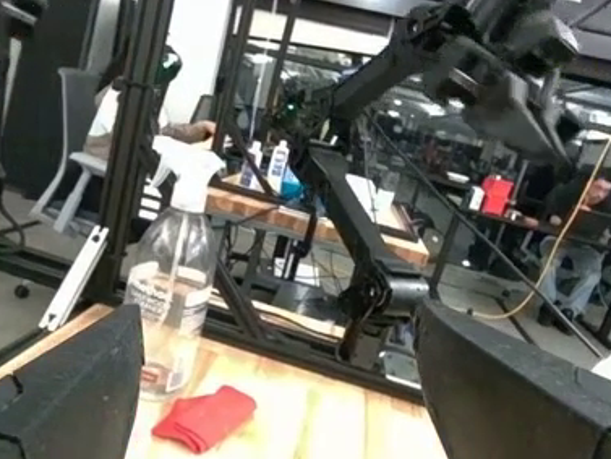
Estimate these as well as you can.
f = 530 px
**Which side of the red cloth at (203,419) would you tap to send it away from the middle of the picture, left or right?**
right

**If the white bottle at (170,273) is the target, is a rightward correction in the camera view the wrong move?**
yes

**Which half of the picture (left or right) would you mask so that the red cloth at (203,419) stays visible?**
right

